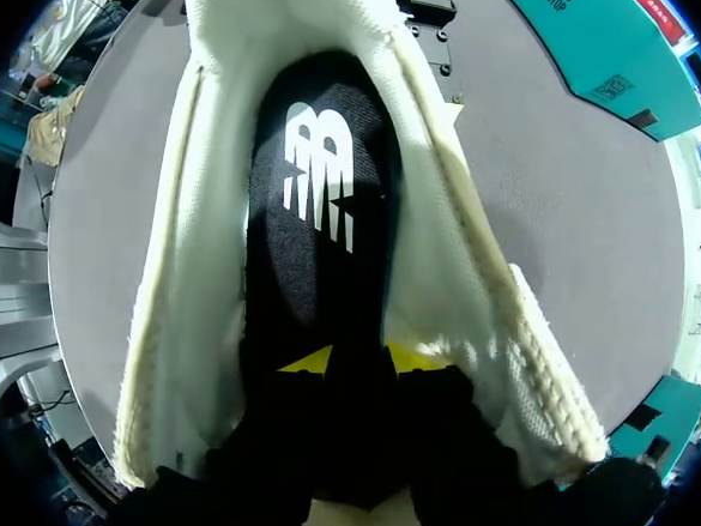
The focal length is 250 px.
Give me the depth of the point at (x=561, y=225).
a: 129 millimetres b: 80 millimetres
a
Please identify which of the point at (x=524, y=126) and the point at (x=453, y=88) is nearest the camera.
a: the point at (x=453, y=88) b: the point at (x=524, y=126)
a
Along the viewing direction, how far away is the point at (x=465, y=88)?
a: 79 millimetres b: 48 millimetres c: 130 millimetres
c
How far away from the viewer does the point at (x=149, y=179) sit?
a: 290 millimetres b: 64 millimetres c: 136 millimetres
c
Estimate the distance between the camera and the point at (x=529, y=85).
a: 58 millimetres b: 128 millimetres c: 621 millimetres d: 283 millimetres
b
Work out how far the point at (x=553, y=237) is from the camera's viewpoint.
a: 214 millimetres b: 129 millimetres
b
